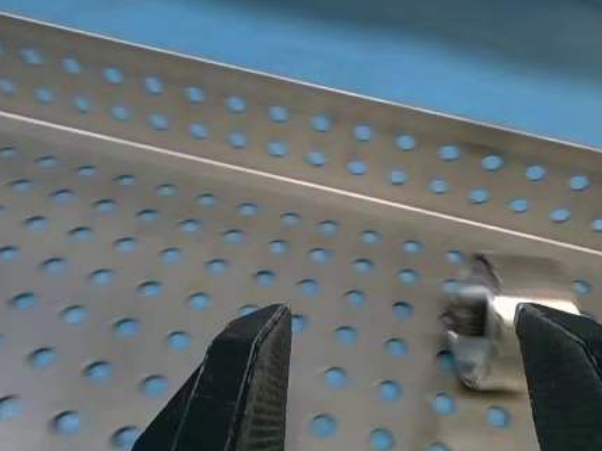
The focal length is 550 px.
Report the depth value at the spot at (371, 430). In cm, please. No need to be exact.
Approximately 13 cm.
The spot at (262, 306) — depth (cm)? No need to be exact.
Approximately 16 cm.
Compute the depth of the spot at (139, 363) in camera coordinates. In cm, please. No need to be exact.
Approximately 14 cm.
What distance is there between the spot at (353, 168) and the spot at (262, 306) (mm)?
Approximately 65 mm.
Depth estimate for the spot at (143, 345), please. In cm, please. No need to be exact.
Approximately 15 cm.
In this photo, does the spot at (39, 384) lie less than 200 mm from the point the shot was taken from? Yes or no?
Yes.
